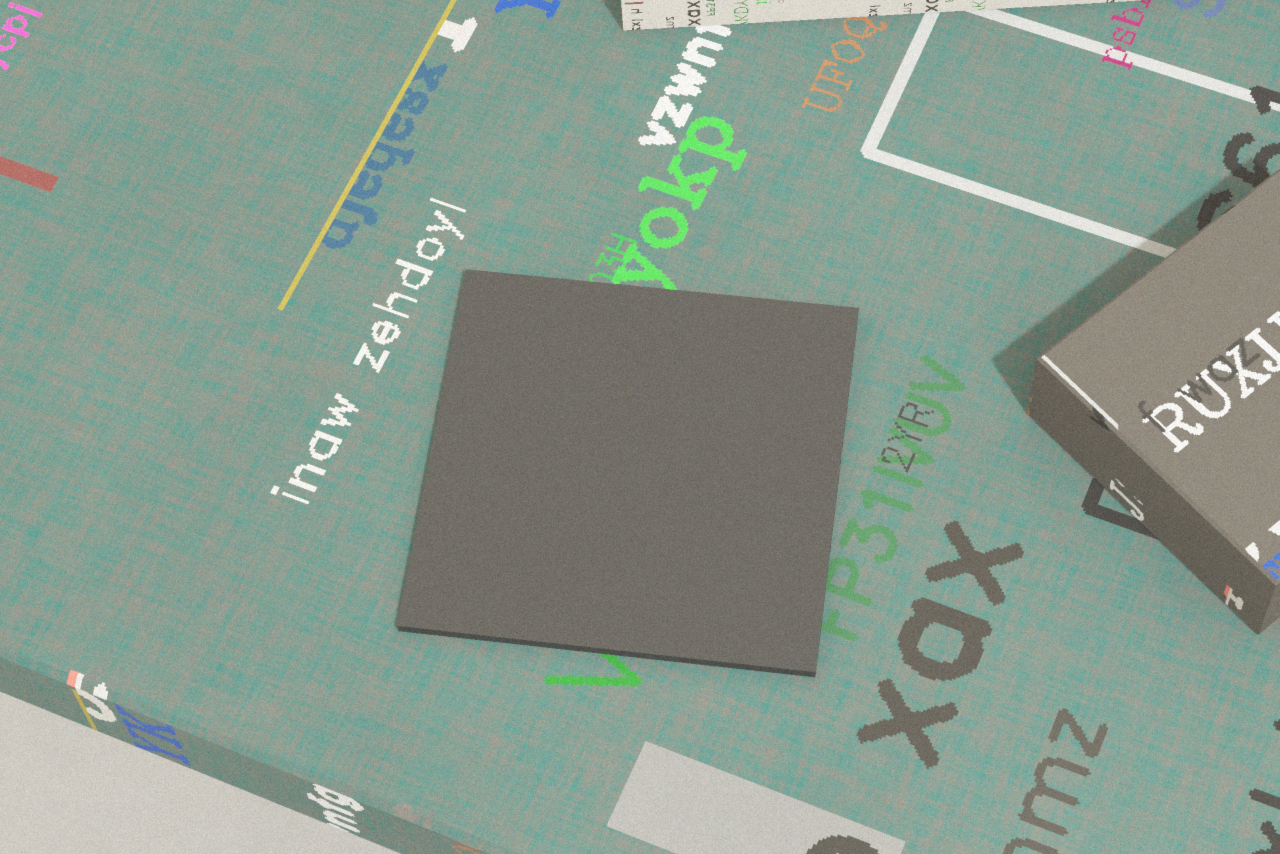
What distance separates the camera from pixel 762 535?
671 mm

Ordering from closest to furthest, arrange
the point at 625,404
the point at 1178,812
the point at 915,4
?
the point at 1178,812 → the point at 625,404 → the point at 915,4

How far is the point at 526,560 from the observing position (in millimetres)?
670

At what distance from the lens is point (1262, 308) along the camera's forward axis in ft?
2.18

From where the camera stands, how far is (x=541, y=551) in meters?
0.67

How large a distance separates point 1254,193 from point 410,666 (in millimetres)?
224

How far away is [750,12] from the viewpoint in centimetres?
73.8

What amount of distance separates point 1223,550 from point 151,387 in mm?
254

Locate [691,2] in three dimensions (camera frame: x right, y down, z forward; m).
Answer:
(0.013, -0.106, 0.733)

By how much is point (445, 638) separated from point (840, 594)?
9.0 cm

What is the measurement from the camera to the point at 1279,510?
0.64 metres

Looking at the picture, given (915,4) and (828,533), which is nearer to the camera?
(828,533)

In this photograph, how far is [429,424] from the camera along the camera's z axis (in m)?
0.69

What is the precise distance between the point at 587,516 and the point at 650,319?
0.05 metres

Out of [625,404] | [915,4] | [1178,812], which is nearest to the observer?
[1178,812]

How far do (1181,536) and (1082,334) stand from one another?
51mm

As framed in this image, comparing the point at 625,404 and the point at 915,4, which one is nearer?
the point at 625,404

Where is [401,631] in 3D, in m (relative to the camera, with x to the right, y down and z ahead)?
(-0.054, 0.047, 0.666)

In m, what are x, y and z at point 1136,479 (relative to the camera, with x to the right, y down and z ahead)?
(0.112, 0.012, 0.659)

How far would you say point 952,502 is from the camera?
67.6 centimetres

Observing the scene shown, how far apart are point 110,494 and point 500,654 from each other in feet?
0.33

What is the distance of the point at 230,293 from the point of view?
71.1 centimetres
